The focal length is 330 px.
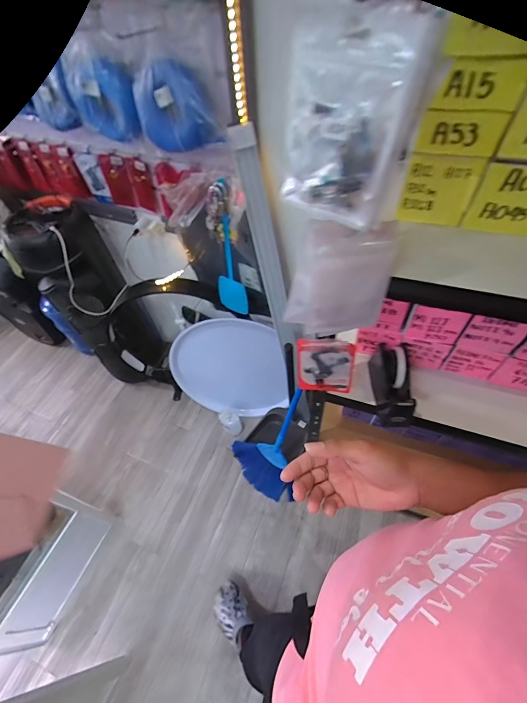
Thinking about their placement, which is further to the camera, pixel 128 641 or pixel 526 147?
pixel 128 641

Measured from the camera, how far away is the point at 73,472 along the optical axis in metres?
1.394

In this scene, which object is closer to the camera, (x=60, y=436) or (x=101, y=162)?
(x=101, y=162)

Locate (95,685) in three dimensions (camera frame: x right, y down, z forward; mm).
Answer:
(-485, 967, 954)

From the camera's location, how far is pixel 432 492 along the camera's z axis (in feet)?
1.222

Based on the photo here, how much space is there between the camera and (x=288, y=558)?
123.4 cm

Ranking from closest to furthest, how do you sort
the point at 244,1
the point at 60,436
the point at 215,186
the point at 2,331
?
the point at 244,1
the point at 215,186
the point at 60,436
the point at 2,331

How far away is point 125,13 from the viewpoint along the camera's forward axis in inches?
24.89

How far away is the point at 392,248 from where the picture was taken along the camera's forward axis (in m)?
0.395

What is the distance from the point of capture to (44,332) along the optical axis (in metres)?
1.684

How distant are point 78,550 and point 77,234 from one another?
1.112 metres

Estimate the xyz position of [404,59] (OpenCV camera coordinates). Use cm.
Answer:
(9.6, -19.8, 22.3)

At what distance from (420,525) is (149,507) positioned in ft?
4.192

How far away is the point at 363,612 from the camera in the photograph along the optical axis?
0.235 metres

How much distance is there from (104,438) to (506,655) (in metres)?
1.614

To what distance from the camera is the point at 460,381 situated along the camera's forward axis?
719mm

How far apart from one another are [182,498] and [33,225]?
1.134 meters

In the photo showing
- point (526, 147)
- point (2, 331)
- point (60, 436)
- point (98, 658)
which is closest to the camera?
point (526, 147)

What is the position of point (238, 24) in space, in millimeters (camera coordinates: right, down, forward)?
(-44, -577, 582)

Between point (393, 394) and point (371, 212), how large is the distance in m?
0.443

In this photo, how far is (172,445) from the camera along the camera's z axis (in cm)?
149.8

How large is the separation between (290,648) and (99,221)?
1.279m

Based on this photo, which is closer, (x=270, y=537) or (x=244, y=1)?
(x=244, y=1)
